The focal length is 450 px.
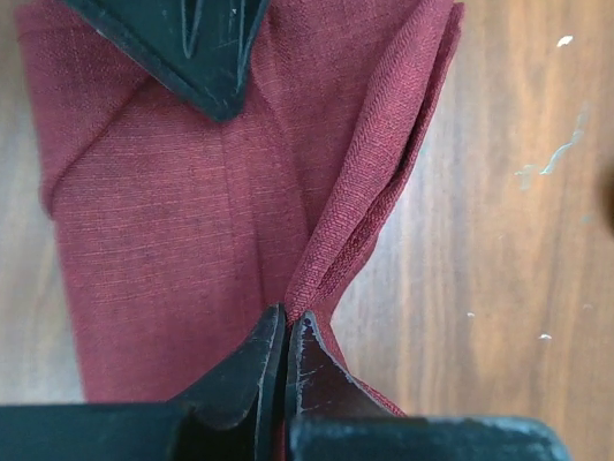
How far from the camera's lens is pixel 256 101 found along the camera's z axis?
0.180m

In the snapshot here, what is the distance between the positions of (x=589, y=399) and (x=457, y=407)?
0.082 metres

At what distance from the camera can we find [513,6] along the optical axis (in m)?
0.220

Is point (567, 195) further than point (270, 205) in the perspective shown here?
Yes

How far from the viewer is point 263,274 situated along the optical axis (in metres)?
0.183

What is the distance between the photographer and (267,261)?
0.600 feet

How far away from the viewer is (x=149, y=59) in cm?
12.5

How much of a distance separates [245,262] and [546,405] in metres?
0.178

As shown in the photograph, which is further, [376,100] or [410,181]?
[410,181]

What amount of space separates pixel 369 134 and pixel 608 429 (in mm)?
225

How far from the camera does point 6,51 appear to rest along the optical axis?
0.169 metres

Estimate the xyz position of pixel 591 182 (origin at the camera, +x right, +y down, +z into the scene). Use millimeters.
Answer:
(151, -25, 234)

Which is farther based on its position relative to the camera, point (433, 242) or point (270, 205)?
point (433, 242)

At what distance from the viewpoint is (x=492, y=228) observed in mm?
220

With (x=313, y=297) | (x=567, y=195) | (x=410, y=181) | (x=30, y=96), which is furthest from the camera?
(x=567, y=195)

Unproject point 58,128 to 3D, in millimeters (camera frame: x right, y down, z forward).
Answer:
(-90, -37, 165)

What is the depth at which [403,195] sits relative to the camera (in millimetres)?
208

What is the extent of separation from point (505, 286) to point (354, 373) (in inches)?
3.48

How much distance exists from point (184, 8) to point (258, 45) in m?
0.053

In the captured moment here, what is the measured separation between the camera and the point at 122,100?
0.168 meters

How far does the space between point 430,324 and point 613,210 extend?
4.84 inches

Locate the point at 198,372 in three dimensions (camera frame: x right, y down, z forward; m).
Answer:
(-0.043, 0.057, 0.178)

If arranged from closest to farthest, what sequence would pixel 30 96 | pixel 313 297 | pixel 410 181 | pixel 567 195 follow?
pixel 313 297 → pixel 30 96 → pixel 410 181 → pixel 567 195
